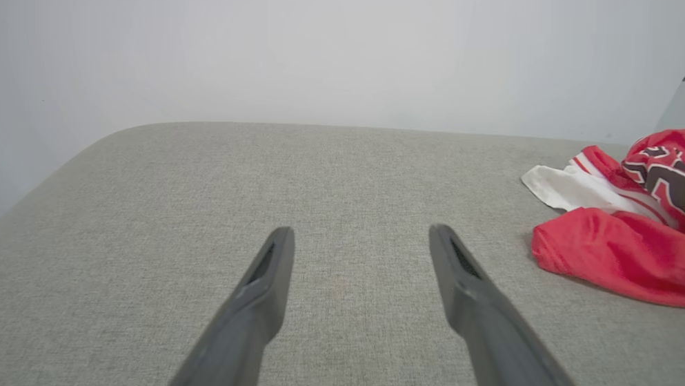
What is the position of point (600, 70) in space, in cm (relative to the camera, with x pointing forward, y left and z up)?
(59.4, -48.4, 23.1)

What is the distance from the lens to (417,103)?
61.2cm

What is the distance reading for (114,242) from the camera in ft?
0.93

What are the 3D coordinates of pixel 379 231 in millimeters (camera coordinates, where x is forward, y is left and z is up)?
(289, -31, -33)

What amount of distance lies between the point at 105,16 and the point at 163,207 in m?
0.40

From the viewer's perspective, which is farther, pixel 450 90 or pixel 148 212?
pixel 450 90

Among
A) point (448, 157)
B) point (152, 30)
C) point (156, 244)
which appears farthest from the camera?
point (152, 30)

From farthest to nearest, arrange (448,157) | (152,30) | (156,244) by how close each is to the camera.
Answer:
1. (152,30)
2. (448,157)
3. (156,244)

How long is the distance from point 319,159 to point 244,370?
326 millimetres

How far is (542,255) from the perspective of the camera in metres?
0.26

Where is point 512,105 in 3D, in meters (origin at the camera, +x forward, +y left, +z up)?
(0.625, -0.324, 0.168)

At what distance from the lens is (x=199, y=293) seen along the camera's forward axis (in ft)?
0.80

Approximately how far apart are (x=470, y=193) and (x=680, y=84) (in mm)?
723

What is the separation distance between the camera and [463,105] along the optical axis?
62.0 centimetres

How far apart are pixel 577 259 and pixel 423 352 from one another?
0.14 m

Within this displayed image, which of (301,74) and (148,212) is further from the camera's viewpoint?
(301,74)

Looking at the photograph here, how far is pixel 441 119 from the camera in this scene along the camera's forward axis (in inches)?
24.84

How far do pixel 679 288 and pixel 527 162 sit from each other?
0.20 meters

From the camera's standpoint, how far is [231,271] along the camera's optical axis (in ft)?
0.84

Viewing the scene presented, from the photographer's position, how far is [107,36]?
54.2 cm

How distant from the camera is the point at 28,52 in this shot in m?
0.55

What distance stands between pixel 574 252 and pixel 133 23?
0.65 m
